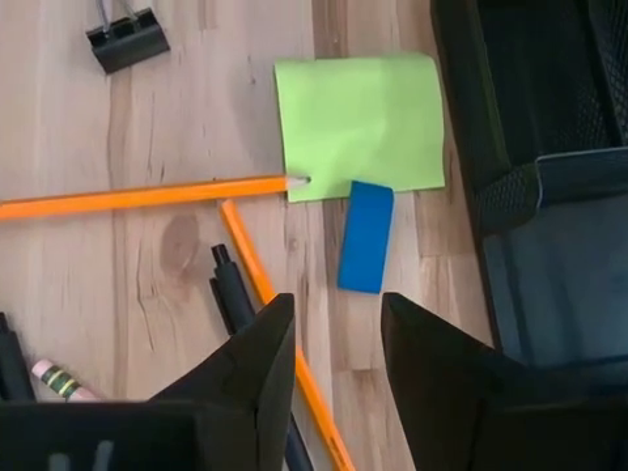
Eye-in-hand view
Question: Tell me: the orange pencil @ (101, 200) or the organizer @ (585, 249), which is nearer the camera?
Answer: orange pencil

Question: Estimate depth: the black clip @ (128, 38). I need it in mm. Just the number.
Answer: 190

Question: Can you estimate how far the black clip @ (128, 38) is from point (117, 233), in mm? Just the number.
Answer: 89

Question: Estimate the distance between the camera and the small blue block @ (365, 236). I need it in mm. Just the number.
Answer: 192

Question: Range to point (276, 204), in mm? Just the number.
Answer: 197

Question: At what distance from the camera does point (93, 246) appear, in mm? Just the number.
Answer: 185

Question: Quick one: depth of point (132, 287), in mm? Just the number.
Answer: 185

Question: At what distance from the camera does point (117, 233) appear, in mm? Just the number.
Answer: 187

